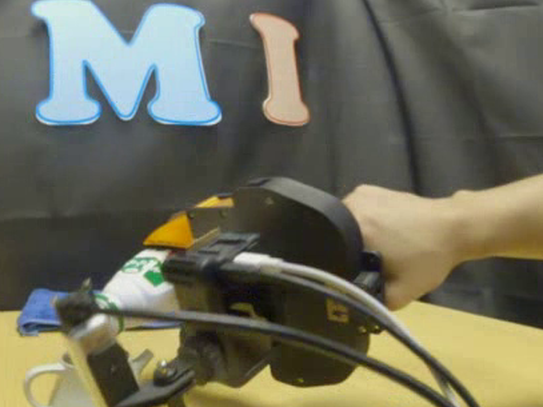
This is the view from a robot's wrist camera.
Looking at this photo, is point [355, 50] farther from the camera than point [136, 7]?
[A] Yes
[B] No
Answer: [A]
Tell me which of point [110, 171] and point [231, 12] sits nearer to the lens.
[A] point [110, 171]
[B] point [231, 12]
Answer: [A]
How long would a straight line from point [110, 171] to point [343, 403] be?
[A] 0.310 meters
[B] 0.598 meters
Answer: [B]
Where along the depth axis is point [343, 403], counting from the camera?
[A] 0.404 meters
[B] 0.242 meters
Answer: [A]
